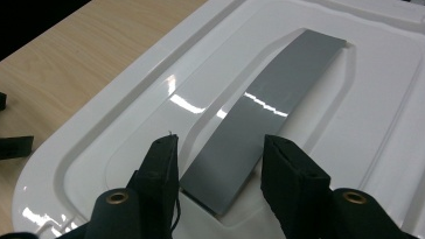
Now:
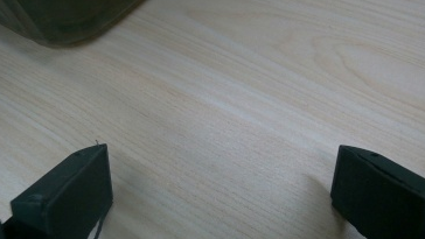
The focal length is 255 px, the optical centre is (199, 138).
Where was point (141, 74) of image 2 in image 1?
out of view
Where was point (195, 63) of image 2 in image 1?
out of view
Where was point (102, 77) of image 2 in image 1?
out of view
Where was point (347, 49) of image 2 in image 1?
out of view
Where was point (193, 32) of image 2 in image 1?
out of view
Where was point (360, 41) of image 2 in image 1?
out of view
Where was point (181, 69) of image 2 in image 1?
out of view
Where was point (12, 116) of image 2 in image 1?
out of view
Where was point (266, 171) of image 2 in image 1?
out of view
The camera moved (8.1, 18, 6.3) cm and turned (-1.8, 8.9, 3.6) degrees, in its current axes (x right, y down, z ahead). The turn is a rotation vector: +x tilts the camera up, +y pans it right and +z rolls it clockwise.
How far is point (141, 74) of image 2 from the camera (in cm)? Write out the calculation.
Same point in image 1: out of view, so can't triangulate
Depth ≈ 13.1 cm
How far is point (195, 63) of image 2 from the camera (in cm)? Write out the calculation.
Same point in image 1: out of view, so can't triangulate
Depth ≈ 13.5 cm
